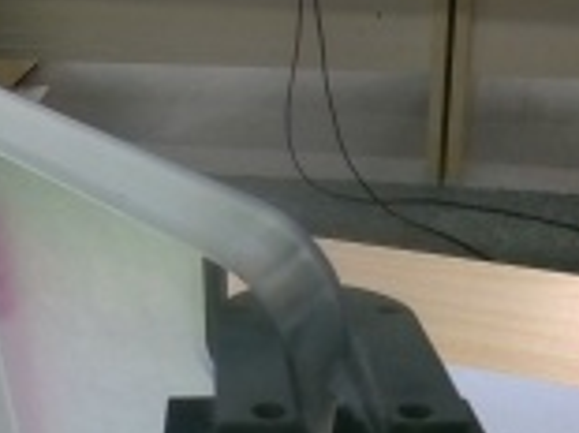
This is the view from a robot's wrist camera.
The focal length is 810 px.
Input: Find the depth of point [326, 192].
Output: 174 centimetres
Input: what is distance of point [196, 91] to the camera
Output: 193 centimetres
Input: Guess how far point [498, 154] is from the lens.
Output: 175 centimetres
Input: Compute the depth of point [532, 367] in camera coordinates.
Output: 40 centimetres
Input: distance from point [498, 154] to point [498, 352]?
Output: 139 centimetres
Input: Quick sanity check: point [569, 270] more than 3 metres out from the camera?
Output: no
